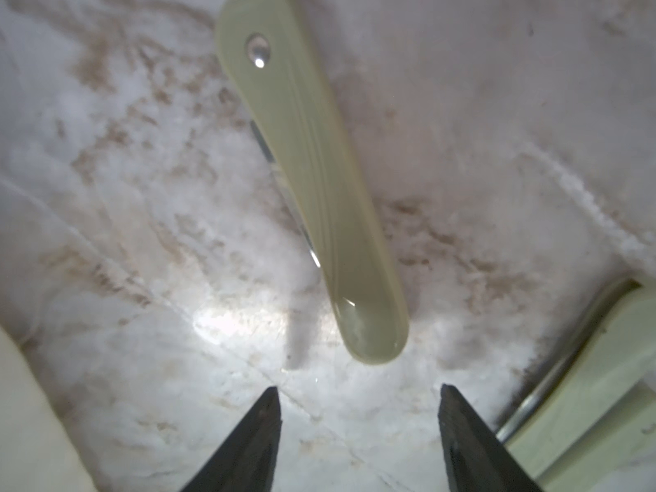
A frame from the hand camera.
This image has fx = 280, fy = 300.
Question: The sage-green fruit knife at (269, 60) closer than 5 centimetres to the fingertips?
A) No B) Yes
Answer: A)

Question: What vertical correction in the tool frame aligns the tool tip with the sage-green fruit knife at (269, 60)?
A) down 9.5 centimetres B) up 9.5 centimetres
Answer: B)

